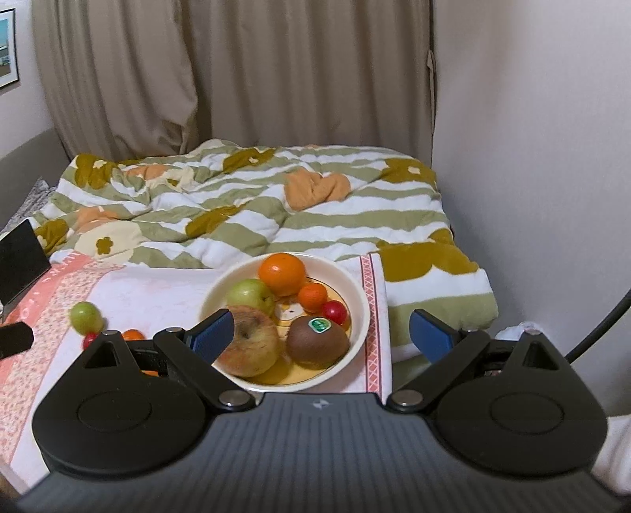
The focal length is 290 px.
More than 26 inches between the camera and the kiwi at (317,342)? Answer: No
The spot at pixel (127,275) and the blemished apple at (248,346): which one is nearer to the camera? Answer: The blemished apple at (248,346)
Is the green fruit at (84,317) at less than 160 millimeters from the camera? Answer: No
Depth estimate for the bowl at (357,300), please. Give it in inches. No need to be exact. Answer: About 13 inches
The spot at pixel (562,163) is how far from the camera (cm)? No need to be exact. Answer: About 44 centimeters
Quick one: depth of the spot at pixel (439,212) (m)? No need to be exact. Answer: About 0.81 meters
